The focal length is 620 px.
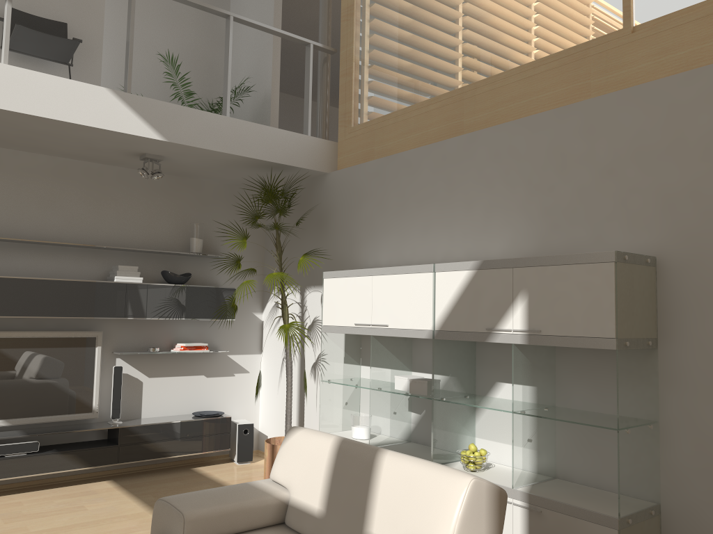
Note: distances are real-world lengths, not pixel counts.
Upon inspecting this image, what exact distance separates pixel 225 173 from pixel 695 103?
3891mm

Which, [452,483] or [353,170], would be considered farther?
[353,170]

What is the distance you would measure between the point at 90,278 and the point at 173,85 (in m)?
2.34

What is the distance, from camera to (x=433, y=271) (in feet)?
12.8

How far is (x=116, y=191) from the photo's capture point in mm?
5485

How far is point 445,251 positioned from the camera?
14.4 feet

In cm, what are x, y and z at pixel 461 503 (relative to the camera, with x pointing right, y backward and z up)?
(38, -221, -85)

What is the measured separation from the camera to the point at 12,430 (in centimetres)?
485

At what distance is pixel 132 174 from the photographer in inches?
220

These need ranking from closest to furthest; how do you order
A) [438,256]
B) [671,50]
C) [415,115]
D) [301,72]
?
[671,50] → [438,256] → [415,115] → [301,72]

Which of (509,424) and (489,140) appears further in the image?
(489,140)

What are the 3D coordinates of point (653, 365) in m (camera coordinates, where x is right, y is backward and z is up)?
(1.51, -3.14, -0.50)

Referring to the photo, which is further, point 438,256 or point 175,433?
point 175,433

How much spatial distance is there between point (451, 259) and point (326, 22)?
9.61ft

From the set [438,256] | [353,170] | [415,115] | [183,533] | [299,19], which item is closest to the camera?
[183,533]

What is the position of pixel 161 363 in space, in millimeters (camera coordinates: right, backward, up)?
(-1785, -5664, -885)

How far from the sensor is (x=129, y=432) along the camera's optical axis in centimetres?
516

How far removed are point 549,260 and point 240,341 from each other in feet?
12.2

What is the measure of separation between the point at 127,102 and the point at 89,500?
2963mm

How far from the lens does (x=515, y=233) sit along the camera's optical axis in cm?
393

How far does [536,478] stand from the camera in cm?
347

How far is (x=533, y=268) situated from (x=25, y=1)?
4.65 metres

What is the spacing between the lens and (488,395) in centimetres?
401
